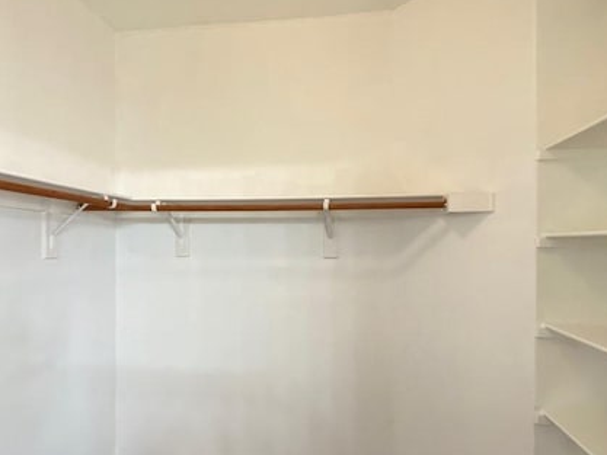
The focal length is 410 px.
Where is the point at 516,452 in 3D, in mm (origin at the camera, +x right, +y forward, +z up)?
(804, 1531, -857)

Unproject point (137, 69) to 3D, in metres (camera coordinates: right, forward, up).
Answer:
(-0.88, 2.24, 0.83)

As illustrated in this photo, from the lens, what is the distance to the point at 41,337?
1.69 metres

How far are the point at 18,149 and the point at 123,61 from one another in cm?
87

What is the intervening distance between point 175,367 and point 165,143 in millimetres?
1183

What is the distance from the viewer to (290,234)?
2096mm

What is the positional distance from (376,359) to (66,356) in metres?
1.44

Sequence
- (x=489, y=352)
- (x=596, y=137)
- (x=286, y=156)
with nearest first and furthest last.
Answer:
(x=596, y=137)
(x=489, y=352)
(x=286, y=156)

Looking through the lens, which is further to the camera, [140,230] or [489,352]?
[140,230]

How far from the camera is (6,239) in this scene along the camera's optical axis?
153 centimetres

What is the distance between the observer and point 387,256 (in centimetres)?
202

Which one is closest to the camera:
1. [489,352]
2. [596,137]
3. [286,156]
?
[596,137]

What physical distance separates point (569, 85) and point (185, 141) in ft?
5.61

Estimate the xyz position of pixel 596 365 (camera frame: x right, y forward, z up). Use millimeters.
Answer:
(1053, 1474, -501)

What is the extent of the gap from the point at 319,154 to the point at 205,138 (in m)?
0.60

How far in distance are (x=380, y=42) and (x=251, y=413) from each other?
1965 mm

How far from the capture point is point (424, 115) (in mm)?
1910

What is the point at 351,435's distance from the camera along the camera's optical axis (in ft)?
6.60

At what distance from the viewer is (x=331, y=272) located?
2.06m

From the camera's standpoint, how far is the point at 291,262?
6.85 ft

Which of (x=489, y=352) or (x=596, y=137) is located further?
(x=489, y=352)

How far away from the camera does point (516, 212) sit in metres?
1.56

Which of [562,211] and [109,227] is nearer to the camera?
[562,211]
